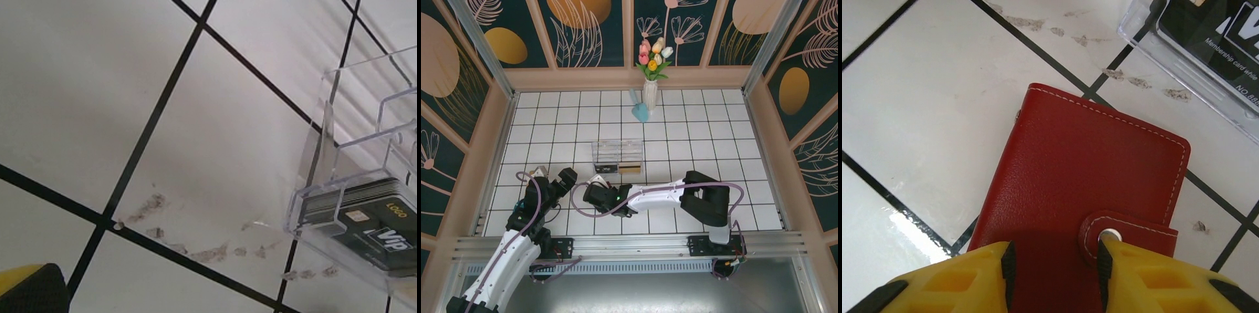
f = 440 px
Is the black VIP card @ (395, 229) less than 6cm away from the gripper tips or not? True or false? false
